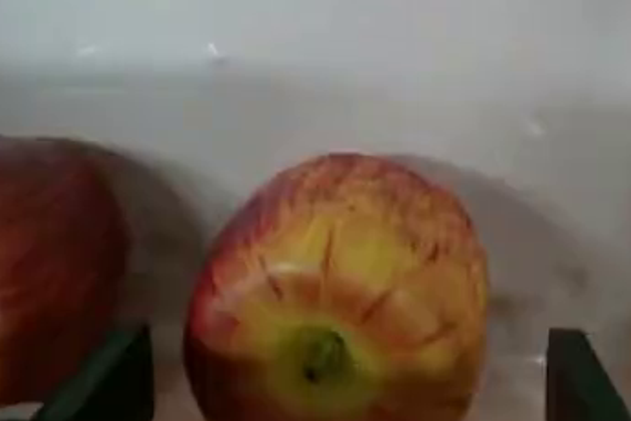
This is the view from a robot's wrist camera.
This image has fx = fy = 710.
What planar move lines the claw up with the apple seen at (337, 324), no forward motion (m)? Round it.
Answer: left by 0.00 meters, up by 0.01 meters
